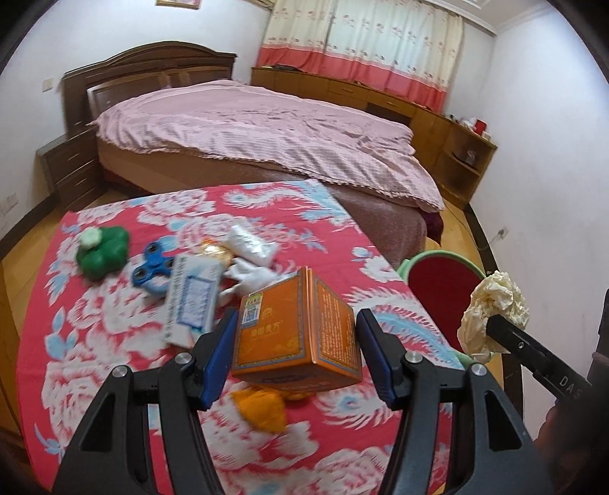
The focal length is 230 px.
Please report the distance between the lens and the orange box at 295,335.
A) 4.6 centimetres
B) 16.4 centimetres
C) 8.7 centimetres
C
Please report the distance between the lens and the spot at pixel 262,364.
A) 8.6 centimetres
B) 17.6 centimetres
A
Please report the distance between the lens and the table at 114,335.
A) 5.7 centimetres
B) 3.2 centimetres
C) 10.1 centimetres
D) 18.1 centimetres
D
Please report the distance between the lens and the spot at pixel 246,176.
A) 77.8 centimetres
B) 42.4 centimetres
A
